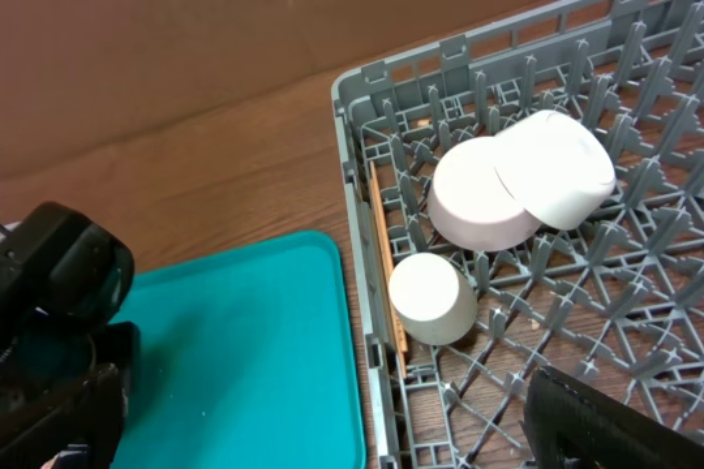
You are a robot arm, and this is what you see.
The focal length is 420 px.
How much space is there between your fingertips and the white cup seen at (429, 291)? Close to 0.258 m.
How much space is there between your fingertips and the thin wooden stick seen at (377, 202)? Close to 0.427 m.
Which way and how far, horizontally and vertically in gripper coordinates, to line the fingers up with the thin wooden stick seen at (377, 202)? Move 0.062 m to the right and 0.108 m down.
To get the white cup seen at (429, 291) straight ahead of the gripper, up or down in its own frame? In gripper coordinates, the vertical direction toward the white cup seen at (429, 291) is down.
